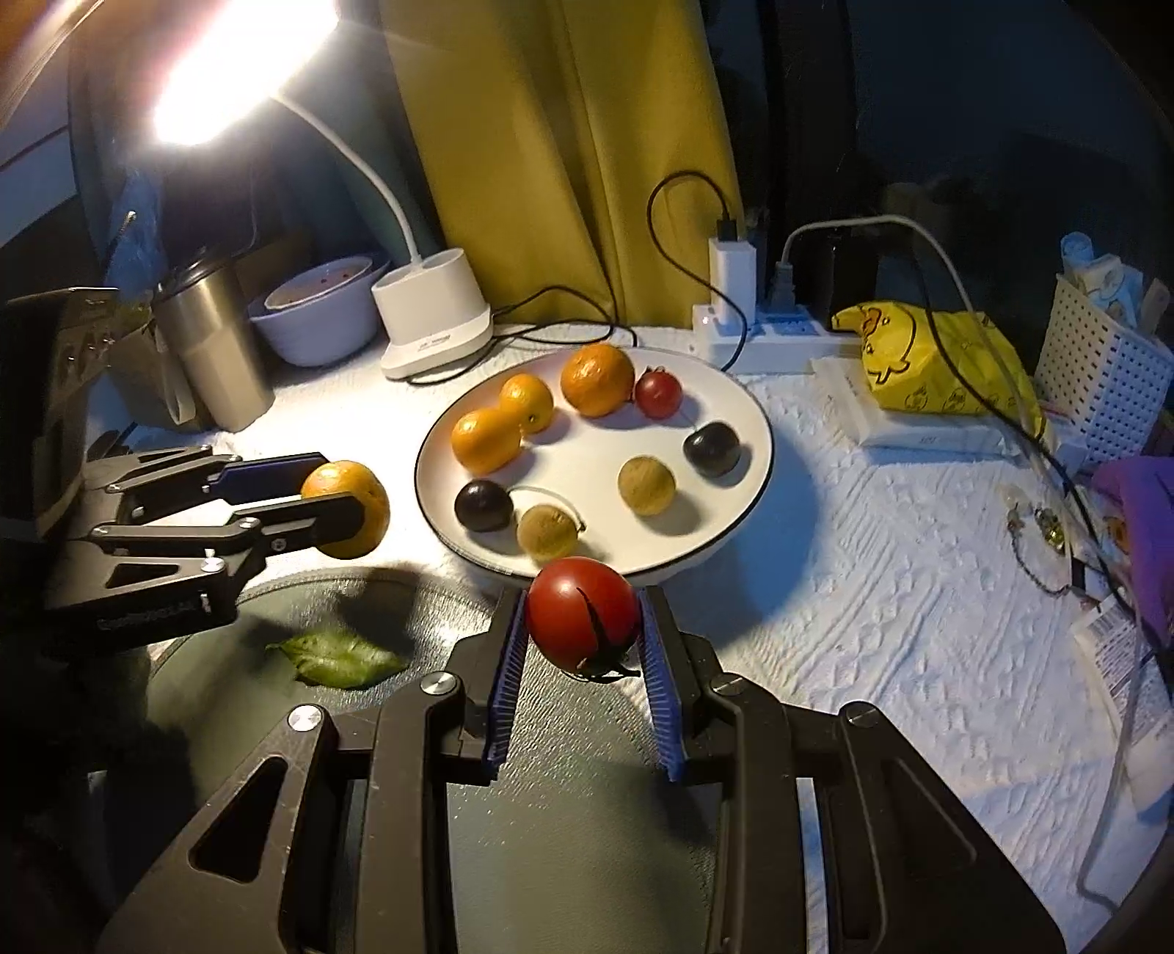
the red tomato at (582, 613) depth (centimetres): 10.4
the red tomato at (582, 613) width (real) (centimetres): 2.9
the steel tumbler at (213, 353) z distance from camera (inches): 11.1
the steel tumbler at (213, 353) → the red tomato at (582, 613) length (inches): 15.3
